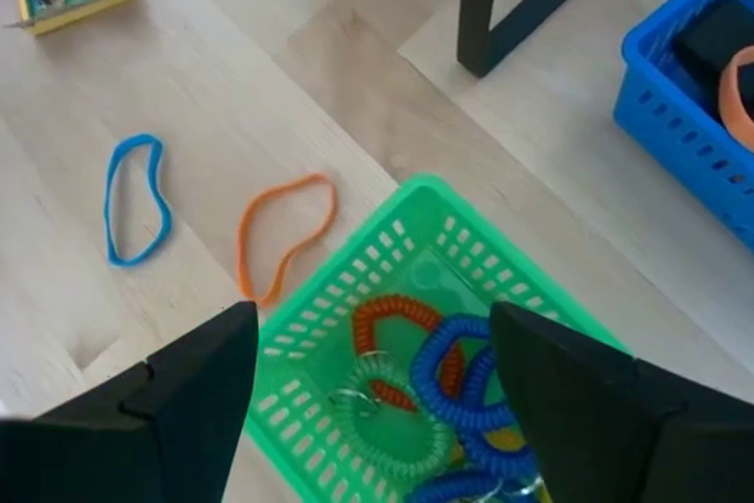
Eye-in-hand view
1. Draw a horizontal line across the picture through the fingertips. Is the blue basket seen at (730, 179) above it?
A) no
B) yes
B
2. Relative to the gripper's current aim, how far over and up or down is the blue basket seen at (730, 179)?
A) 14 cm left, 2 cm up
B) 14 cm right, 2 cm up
B
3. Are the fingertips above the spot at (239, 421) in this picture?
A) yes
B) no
A
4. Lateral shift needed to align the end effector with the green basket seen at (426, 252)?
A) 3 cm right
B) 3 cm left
A
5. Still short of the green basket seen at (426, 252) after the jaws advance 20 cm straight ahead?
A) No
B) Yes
A
